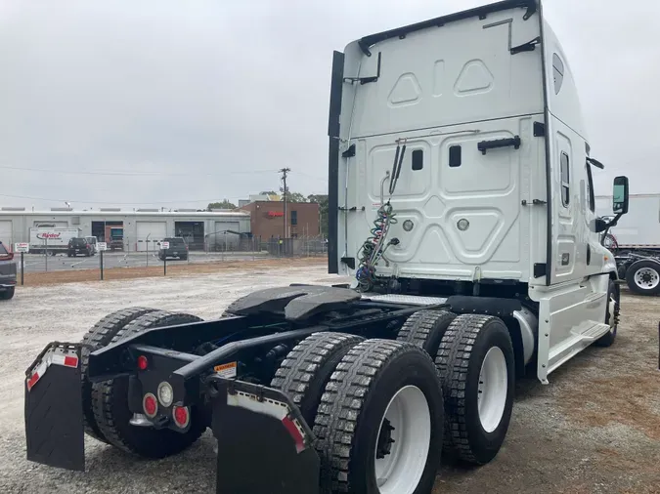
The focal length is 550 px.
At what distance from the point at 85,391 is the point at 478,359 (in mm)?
2637

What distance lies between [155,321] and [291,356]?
4.58 ft

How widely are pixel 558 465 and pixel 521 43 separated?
3.70m

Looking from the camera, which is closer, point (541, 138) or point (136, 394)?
point (136, 394)

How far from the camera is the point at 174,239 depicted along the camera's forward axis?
124 ft

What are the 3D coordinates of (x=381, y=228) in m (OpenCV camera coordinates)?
(0.55, -0.19, 5.80)

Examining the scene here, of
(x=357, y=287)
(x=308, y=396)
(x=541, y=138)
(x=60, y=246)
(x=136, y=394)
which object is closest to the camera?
(x=308, y=396)

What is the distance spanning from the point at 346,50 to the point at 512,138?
2.11 m

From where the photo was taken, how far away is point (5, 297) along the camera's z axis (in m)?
14.2

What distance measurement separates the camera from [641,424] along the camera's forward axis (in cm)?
477

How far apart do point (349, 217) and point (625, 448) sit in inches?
135

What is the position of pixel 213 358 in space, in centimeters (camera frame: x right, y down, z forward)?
(-60, 58, 283)

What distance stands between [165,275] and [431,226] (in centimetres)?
1911

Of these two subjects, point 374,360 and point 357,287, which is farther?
point 357,287

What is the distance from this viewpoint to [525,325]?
4.88 meters

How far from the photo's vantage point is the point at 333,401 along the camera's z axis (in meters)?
2.70

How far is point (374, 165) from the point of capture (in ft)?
19.7

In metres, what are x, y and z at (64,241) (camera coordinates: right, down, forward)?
(-25.73, -0.52, 52.94)

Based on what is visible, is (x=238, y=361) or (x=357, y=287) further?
(x=357, y=287)

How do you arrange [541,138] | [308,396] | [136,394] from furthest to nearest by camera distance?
1. [541,138]
2. [136,394]
3. [308,396]

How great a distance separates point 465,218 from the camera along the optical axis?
5.44 metres

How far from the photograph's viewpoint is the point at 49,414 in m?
3.18

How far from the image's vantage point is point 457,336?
13.0ft
